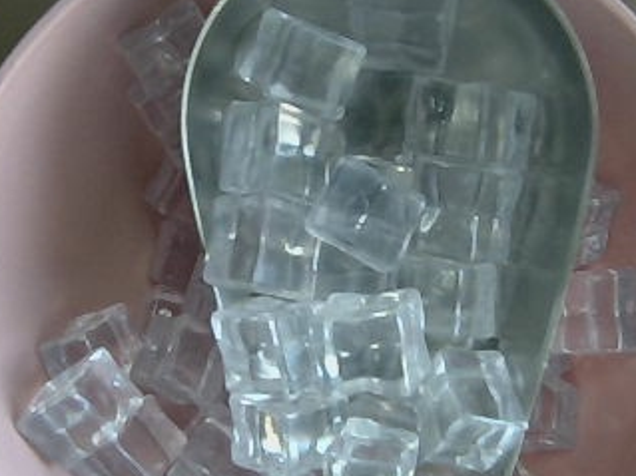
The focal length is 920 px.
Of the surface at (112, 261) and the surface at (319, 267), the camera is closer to the surface at (319, 267).
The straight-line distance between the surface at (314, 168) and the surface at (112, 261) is 9 cm.
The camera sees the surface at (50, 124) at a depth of 25 cm.
